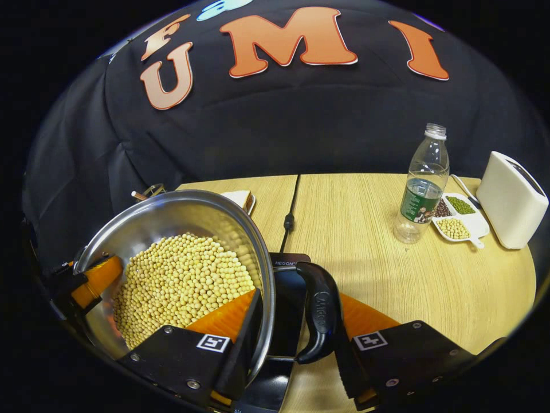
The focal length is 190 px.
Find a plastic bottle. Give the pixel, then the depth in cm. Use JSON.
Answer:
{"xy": [424, 184], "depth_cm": 18.4}

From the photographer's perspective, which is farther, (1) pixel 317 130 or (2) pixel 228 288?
(1) pixel 317 130

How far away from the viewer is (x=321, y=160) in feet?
1.799

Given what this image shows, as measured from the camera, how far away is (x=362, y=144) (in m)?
0.480

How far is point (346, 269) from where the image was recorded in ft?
0.844

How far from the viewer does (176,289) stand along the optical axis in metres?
0.160

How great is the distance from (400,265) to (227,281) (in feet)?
0.845

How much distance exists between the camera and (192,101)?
1.430ft

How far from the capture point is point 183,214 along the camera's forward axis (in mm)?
206

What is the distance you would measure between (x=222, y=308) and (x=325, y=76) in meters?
0.565

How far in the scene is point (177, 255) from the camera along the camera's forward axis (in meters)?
0.193

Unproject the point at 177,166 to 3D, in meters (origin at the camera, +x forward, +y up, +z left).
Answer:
(0.647, 0.181, 0.391)

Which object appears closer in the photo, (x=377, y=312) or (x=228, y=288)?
(x=377, y=312)

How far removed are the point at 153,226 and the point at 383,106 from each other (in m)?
0.610

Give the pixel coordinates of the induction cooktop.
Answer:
(291,295)

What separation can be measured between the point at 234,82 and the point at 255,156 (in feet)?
0.931

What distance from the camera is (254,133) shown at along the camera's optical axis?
0.513m

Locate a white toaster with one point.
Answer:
[511,198]

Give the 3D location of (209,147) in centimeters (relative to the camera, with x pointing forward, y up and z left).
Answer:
(56.4, 22.6, 22.2)

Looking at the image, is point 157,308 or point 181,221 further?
point 181,221
